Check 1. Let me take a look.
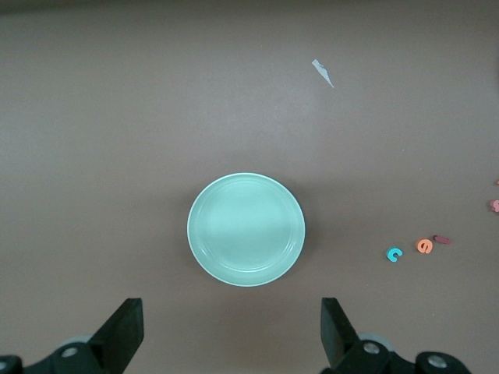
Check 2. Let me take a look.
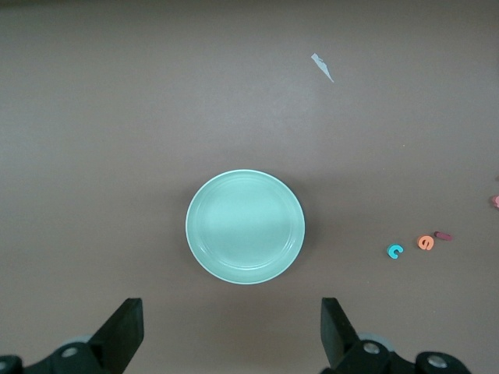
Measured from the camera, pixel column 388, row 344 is 55 cm away.
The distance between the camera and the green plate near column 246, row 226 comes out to 52 cm.
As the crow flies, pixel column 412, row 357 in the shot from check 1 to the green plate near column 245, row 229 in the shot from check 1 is 39 cm.
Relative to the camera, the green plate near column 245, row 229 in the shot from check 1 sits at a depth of 53 cm.
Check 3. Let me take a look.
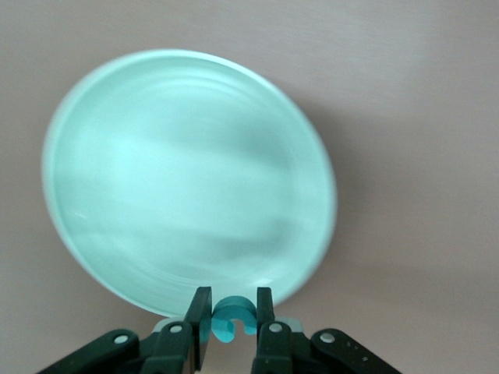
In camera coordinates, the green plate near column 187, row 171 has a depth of 22 cm.
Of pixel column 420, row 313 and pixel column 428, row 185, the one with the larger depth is pixel column 420, row 313.
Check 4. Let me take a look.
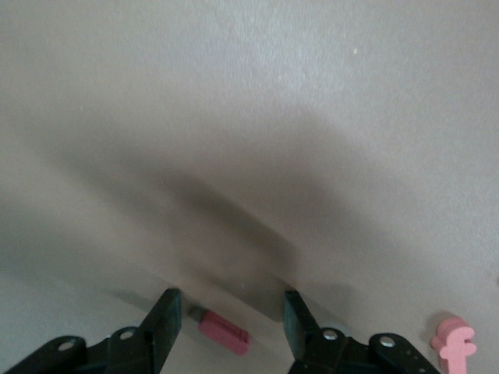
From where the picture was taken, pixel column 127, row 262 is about 15 cm away.
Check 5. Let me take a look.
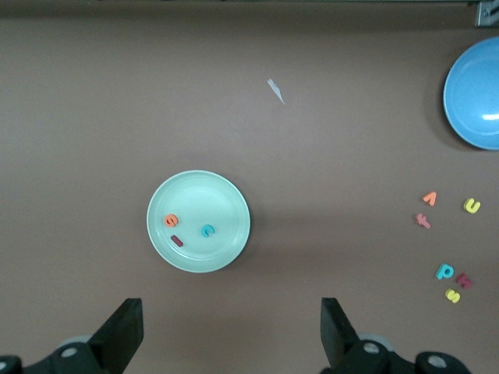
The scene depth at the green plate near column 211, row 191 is 59 cm.
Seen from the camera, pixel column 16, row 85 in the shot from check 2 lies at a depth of 50 cm.
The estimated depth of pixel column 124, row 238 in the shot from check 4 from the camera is 14 cm.
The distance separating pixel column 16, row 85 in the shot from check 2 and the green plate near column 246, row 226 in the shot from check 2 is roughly 45 cm.
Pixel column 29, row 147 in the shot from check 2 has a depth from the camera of 52 cm.
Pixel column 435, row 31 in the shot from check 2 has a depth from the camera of 46 cm.
